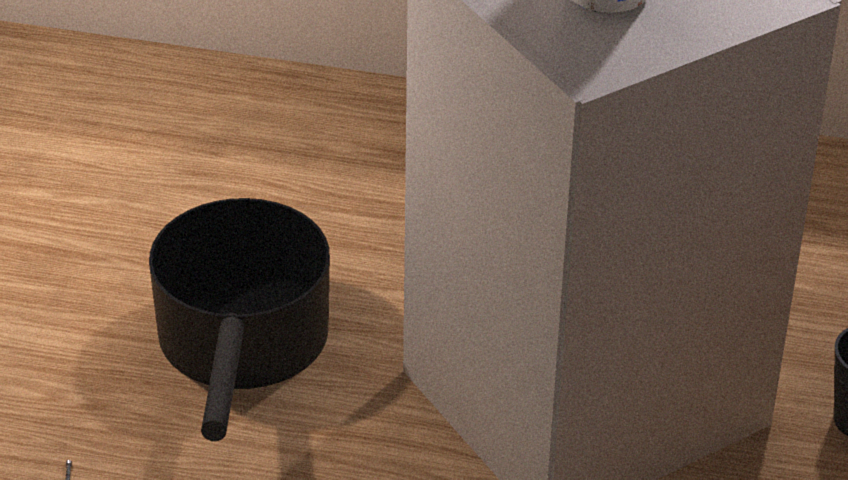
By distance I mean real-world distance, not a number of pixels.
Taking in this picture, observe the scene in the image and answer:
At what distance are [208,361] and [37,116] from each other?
46.7 cm

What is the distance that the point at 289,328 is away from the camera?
206.8 centimetres

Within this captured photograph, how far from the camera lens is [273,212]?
2.165 meters

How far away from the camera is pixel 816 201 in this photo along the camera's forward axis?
2322 mm

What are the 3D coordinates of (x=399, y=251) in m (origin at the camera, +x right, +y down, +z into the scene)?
(-0.025, 0.012, 2.252)

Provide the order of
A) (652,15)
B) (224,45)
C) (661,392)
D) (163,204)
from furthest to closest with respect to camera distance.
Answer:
(224,45)
(163,204)
(661,392)
(652,15)

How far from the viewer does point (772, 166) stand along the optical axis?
1840 millimetres

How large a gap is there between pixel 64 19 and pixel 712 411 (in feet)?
3.076

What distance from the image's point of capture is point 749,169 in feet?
5.988

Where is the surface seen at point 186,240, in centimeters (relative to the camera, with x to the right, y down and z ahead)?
(-23.0, 0.0, 216.3)

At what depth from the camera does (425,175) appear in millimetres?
1929

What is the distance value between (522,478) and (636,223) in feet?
1.000

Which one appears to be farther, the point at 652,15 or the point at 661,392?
the point at 661,392

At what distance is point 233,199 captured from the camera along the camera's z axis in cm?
216.2

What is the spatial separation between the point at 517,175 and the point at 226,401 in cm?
34.0

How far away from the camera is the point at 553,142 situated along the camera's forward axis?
5.620 ft

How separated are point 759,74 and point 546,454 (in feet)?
1.262

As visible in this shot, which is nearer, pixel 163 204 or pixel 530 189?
pixel 530 189

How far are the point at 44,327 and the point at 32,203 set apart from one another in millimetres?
191

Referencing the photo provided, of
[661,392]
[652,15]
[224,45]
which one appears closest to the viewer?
[652,15]

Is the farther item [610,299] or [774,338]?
[774,338]

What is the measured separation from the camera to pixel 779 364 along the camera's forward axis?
6.631 ft

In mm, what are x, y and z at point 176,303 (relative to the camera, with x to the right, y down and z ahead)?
(-227, 58, 2051)
